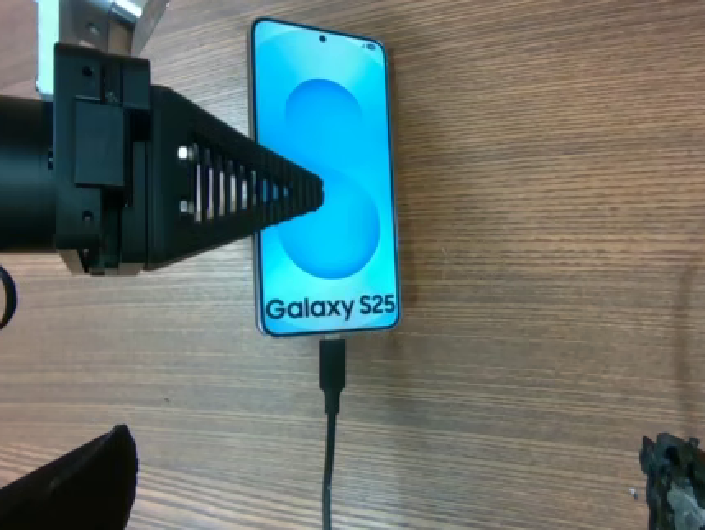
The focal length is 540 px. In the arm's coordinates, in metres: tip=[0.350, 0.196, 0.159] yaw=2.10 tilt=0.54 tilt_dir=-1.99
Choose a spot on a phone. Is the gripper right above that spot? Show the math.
Phone: pixel (319, 96)
Where the gripper would land: (510, 342)
Error right in the image ≈ -0.086 m
Error up in the image ≈ 0.115 m
Image right, in the arm's axes = (cos(yaw), sin(yaw)) = (cos(2.10), sin(2.10)) = (-0.505, 0.863)
Image up, in the arm's axes = (-sin(yaw), cos(yaw)) = (-0.863, -0.505)
Move = error right × image right + error up × image up = -0.086 × (-0.505, 0.863) + 0.115 × (-0.863, -0.505) = (-0.056, -0.132) m
New position = tip + move = (0.350, 0.196) + (-0.056, -0.132) = (0.294, 0.064) m
Length of the move = √((-0.056)² + (-0.132)²) = 0.143 m
Lined up (within 0.02 m)? 0.143 ≥ 0.02, so no
